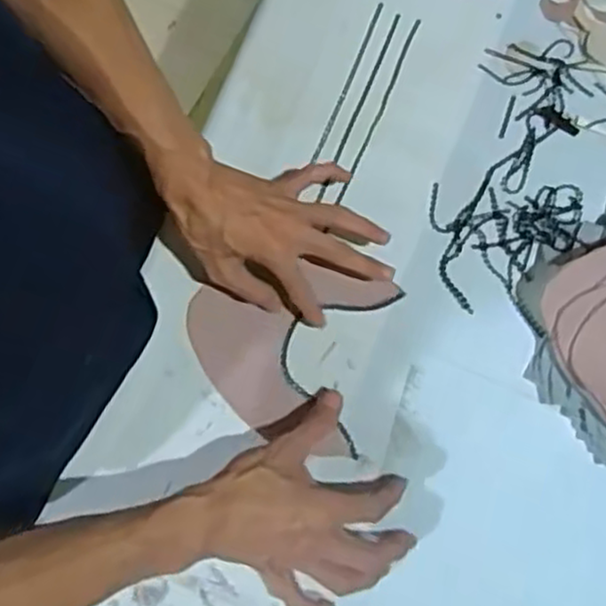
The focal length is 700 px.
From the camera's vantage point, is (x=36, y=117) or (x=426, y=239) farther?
(x=426, y=239)

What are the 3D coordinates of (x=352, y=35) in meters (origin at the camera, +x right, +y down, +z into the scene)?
(0.049, -0.262, 0.650)

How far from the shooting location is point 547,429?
0.611 meters

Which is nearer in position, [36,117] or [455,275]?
[36,117]

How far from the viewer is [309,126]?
0.638 metres

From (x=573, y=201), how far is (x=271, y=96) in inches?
11.66

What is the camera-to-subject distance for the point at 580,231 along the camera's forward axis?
61.3 centimetres

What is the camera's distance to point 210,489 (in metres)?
0.518

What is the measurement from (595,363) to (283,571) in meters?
0.292

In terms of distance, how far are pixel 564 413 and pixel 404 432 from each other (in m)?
0.137

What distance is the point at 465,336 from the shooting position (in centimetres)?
62.0

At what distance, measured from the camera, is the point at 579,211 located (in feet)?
2.032

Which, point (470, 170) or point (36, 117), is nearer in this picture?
point (36, 117)

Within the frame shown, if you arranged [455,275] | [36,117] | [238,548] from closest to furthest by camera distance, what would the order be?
[36,117]
[238,548]
[455,275]

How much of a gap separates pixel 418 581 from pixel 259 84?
1.472 ft

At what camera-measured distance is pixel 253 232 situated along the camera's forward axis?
0.543 meters

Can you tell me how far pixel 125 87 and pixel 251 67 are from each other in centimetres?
22.1

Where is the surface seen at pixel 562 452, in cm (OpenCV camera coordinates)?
(22.0, 12.1, 60.9)

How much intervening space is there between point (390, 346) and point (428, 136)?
0.195 m

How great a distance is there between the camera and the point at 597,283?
572 mm

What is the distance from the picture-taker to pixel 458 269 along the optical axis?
24.46 inches

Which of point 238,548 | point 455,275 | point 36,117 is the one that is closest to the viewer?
point 36,117

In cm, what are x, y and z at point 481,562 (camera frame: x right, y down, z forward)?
(15.0, 20.6, 61.5)
